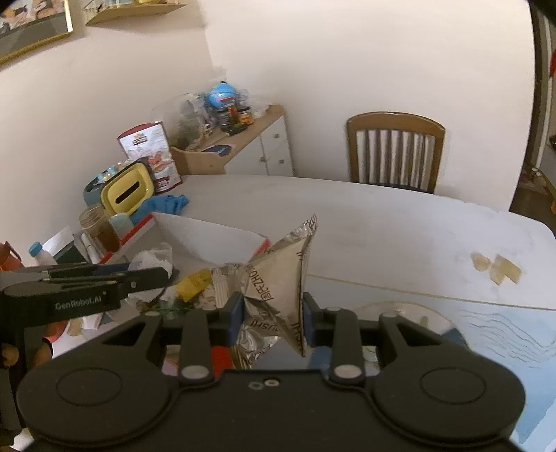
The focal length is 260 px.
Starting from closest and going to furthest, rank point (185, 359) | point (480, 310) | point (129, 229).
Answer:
1. point (185, 359)
2. point (480, 310)
3. point (129, 229)

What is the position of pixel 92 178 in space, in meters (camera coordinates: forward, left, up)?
(0.706, 0.610, 0.200)

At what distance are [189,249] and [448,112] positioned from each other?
118.7 cm

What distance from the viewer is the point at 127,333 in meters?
0.075

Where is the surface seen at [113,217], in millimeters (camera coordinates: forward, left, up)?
(589, 421, 52)

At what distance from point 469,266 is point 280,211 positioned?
42.0cm

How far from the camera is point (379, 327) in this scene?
0.084m

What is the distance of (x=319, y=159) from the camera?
132.1cm

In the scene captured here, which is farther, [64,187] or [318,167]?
[318,167]

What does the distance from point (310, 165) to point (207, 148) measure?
62.9 centimetres

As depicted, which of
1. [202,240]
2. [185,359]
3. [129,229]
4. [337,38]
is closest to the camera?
[185,359]

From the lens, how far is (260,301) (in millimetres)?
132

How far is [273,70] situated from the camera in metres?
1.072

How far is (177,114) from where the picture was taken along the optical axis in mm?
907

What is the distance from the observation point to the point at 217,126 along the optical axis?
115.1 centimetres

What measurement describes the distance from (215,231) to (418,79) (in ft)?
3.552

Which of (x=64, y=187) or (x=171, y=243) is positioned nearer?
(x=171, y=243)

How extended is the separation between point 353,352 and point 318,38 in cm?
124.6

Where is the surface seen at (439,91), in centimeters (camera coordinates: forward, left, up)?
(83.0, -73.5, 64.3)

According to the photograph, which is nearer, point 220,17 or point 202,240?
point 202,240

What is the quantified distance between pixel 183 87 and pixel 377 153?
95.1 cm

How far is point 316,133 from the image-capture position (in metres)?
1.227

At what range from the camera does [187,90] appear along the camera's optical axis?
1.025 metres
